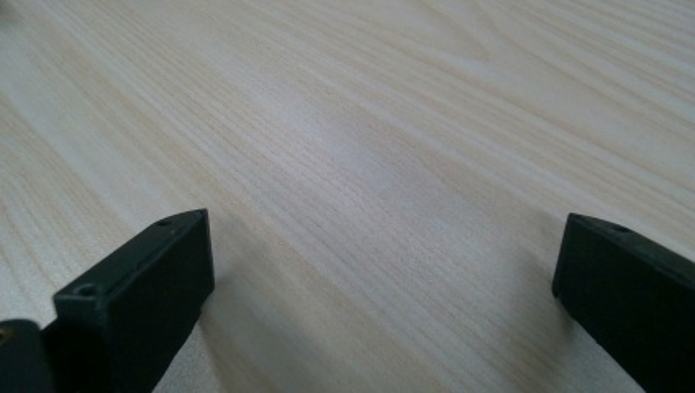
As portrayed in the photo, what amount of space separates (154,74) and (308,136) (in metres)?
0.067

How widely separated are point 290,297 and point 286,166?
0.138ft

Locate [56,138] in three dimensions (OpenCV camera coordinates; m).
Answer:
(-0.100, -0.020, 0.122)

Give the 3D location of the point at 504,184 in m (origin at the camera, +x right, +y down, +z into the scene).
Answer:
(0.050, -0.004, 0.113)

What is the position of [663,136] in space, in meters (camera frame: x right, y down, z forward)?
(0.108, -0.020, 0.120)

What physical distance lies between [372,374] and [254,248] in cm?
4.7

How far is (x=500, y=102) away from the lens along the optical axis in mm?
127

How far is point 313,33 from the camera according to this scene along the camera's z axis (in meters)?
0.144

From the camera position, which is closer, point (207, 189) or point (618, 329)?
point (618, 329)

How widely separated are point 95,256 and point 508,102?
0.469 ft

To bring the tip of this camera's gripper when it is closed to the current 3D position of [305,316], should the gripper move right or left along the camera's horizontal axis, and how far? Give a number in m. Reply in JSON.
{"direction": "left", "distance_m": 0.020}

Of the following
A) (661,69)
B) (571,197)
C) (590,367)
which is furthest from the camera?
(661,69)

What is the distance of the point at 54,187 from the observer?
113 mm

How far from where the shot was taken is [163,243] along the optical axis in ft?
0.211

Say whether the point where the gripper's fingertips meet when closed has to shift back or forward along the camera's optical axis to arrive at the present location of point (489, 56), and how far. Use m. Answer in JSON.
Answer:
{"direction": "forward", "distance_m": 0.025}

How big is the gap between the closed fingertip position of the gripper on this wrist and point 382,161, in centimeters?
1.9

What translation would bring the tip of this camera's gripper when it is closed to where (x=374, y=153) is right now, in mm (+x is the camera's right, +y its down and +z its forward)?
(0, -21, 6)

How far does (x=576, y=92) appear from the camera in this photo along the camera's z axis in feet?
0.424

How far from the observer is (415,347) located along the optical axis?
9.1 cm

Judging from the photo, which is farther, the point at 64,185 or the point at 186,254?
the point at 64,185

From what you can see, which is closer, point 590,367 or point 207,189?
point 590,367

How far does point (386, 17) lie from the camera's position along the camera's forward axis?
0.148 meters

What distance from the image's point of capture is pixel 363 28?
0.145 meters

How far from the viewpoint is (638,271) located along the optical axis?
0.064 metres

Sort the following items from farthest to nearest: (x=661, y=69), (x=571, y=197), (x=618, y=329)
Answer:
(x=661, y=69), (x=571, y=197), (x=618, y=329)

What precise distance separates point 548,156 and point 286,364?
0.103 metres

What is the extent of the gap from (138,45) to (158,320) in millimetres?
126
